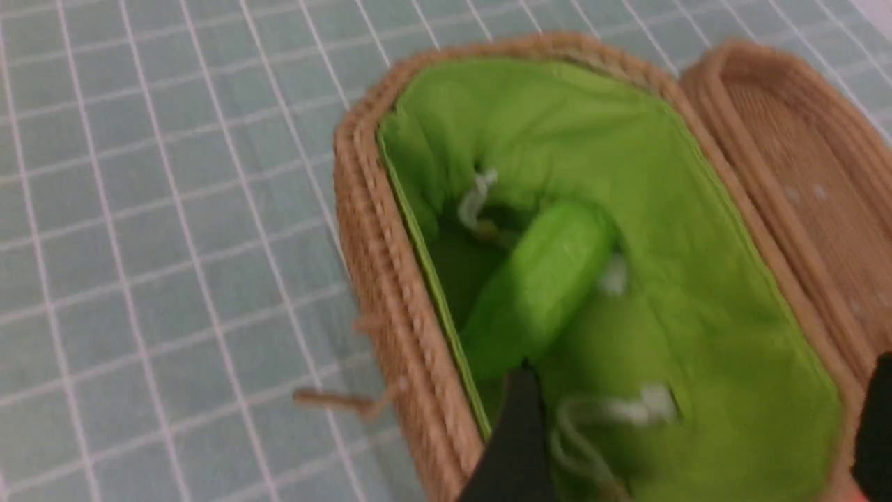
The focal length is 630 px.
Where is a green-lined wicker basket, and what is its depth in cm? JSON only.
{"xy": [376, 230], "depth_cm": 26.1}
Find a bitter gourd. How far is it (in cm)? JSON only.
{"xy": [543, 286], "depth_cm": 33.4}
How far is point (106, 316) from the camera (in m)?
0.361
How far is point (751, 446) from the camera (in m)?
0.286
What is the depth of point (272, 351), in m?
0.361
